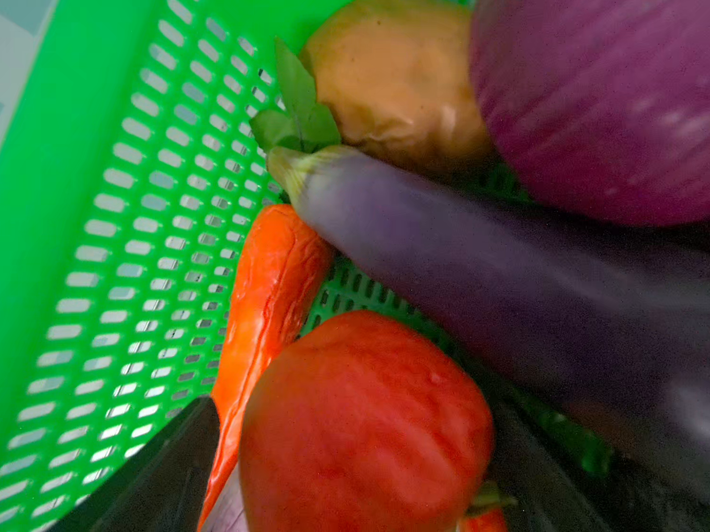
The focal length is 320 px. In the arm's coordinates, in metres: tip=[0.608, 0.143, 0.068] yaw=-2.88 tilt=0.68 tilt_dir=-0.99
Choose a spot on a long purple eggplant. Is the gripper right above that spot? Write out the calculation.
Long purple eggplant: at (651, 334)
Where the gripper would land: (348, 421)
Gap right in the image: about 0.070 m
Gap up in the image: about 0.026 m
Image right, in the arm's axes = (cos(yaw), sin(yaw)) = (cos(-2.88), sin(-2.88)) = (-0.966, -0.259)
Image up, in the arm's axes = (-sin(yaw), cos(yaw)) = (0.259, -0.966)
Move = gap right * image right + gap up * image up = 0.070 * (-0.966, -0.259) + 0.026 * (0.259, -0.966) = (-0.061, -0.043) m
Goal = tip + move = (0.608, 0.143) + (-0.061, -0.043) = (0.547, 0.100) m
Distance to move = sqrt((-0.061)^2 + (-0.043)^2) = 0.075 m
Lined up (within 0.02 m)? 0.075 >= 0.02, so no
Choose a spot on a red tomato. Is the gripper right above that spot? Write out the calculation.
Red tomato: at (368, 431)
Where the gripper would land: (348, 421)
Gap right in the image: about 0.011 m
Gap up in the image: about 0.006 m, after correcting for the viewing angle (in raw pixels, the point is below the landing spot)
Image right, in the arm's axes = (cos(yaw), sin(yaw)) = (cos(-2.88), sin(-2.88)) = (-0.966, -0.259)
Image up, in the arm's axes = (-sin(yaw), cos(yaw)) = (0.259, -0.966)
Move = gap right * image right + gap up * image up = 0.011 * (-0.966, -0.259) + 0.006 * (0.259, -0.966) = (-0.009, -0.009) m
Goal = tip + move = (0.608, 0.143) + (-0.009, -0.009) = (0.599, 0.134) m
Distance to move = sqrt((-0.009)^2 + (-0.009)^2) = 0.013 m
Lined up (within 0.02 m)? 0.013 < 0.02, so yes
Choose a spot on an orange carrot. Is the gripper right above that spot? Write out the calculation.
Orange carrot: at (286, 257)
Where the gripper would land: (348, 421)
Gap right in the image: about -0.029 m
Gap up in the image: about 0.048 m
Image right, in the arm's axes = (cos(yaw), sin(yaw)) = (cos(-2.88), sin(-2.88)) = (-0.966, -0.259)
Image up, in the arm's axes = (-sin(yaw), cos(yaw)) = (0.259, -0.966)
Move = gap right * image right + gap up * image up = -0.029 * (-0.966, -0.259) + 0.048 * (0.259, -0.966) = (0.040, -0.039) m
Goal = tip + move = (0.608, 0.143) + (0.040, -0.039) = (0.648, 0.104) m
Distance to move = sqrt(0.040^2 + (-0.039)^2) = 0.056 m
Lined up (within 0.02 m)? 0.056 >= 0.02, so no
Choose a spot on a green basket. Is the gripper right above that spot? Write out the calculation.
Green basket: at (74, 348)
Where the gripper would land: (348, 421)
Gap right in the image: about -0.076 m
Gap up in the image: about 0.020 m
Image right, in the arm's axes = (cos(yaw), sin(yaw)) = (cos(-2.88), sin(-2.88)) = (-0.966, -0.259)
Image up, in the arm's axes = (-sin(yaw), cos(yaw)) = (0.259, -0.966)
Move = gap right * image right + gap up * image up = -0.076 * (-0.966, -0.259) + 0.020 * (0.259, -0.966) = (0.079, 0.000) m
Goal = tip + move = (0.608, 0.143) + (0.079, 0.000) = (0.687, 0.143) m
Distance to move = sqrt(0.079^2 + 0.000^2) = 0.079 m
Lined up (within 0.02 m)? 0.079 >= 0.02, so no
